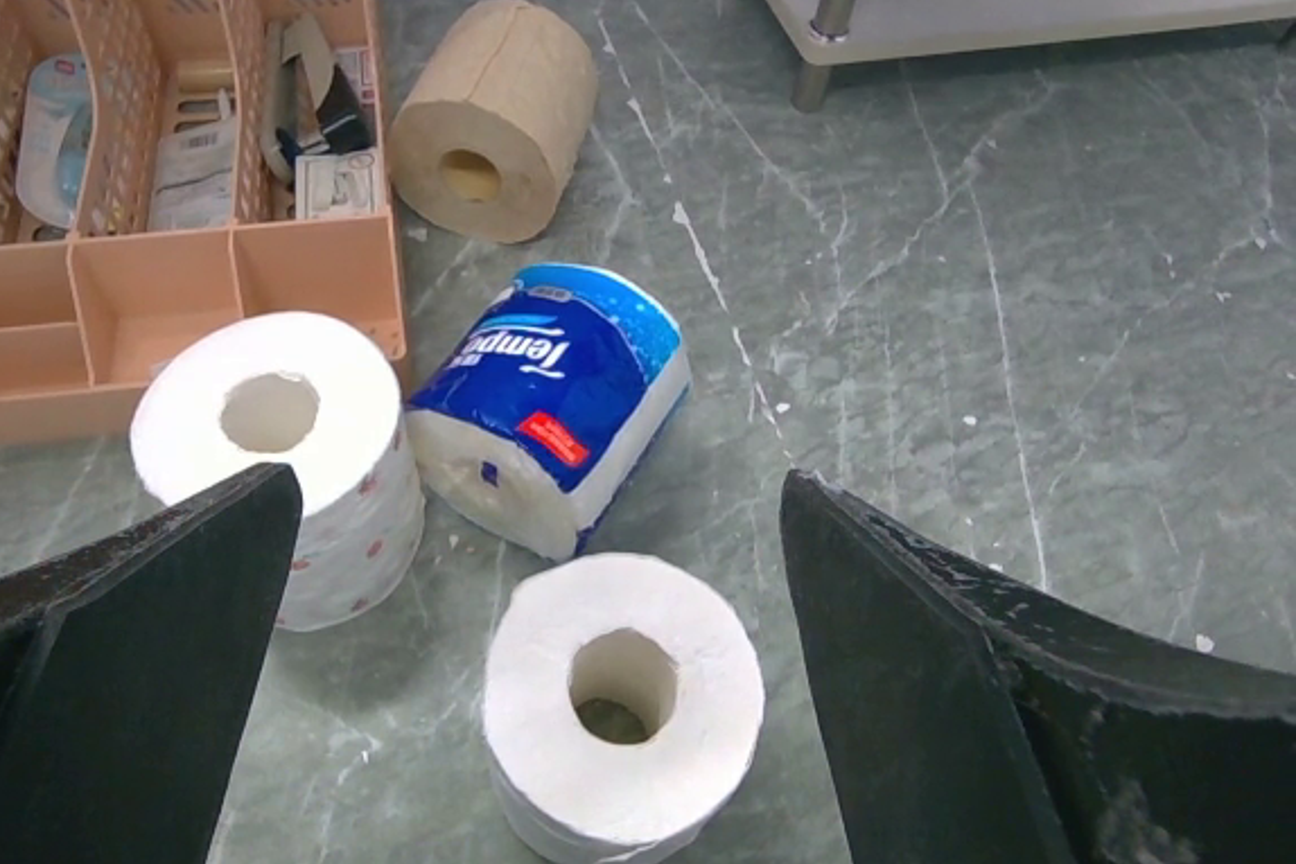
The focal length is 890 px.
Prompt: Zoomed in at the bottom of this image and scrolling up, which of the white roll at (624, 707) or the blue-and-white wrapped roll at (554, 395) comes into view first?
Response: the white roll

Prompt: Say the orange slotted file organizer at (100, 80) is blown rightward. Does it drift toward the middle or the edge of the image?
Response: the middle

